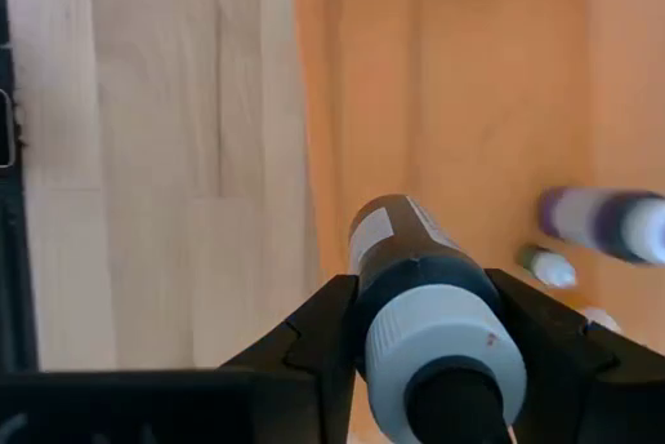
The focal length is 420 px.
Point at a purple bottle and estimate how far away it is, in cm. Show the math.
Pixel: (630, 225)
Edges: (638, 264), (645, 191)
Size in pixels = √((645 - 638)² + (264 - 191)²) = 73 px
True size ≈ 3.3 cm
Distance = focal length · true size / size in pixels = 420 · 3.3 / 73 = 19.0 cm
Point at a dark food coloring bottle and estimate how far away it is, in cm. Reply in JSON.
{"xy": [402, 253], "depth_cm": 9.1}
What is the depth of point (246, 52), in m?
0.242
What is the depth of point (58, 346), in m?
0.248
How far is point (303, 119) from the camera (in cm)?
24.8
